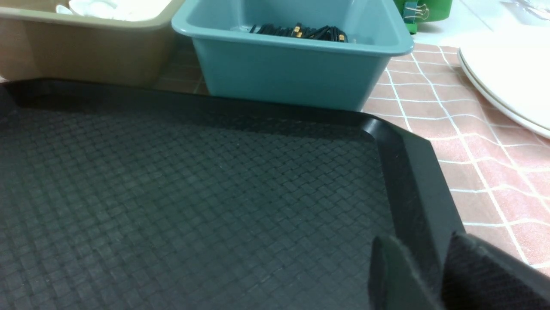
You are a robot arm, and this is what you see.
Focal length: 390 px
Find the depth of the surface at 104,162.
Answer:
13.5 in
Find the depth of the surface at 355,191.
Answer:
13.3 in
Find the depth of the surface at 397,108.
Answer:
18.1 in
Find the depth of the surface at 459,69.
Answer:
21.8 in
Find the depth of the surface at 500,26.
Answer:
29.2 in
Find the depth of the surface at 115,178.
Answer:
12.9 in
